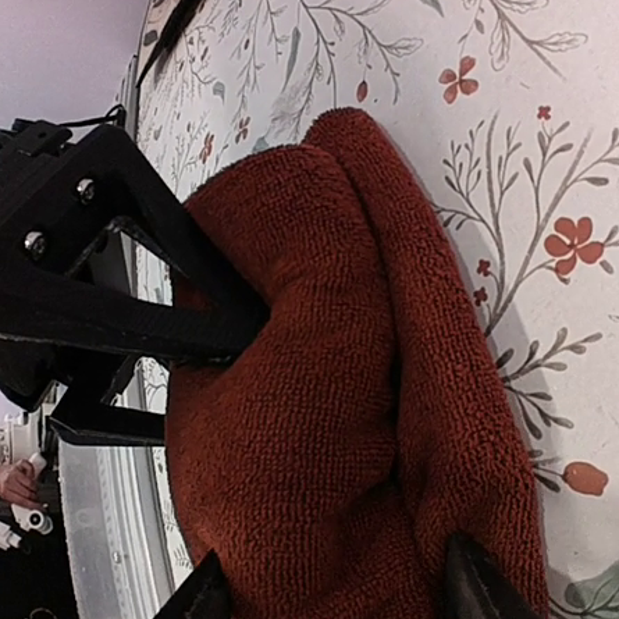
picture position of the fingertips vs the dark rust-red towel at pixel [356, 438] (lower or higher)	lower
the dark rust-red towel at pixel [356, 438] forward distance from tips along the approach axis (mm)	17
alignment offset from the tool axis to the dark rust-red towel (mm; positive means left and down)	[-3, -23]
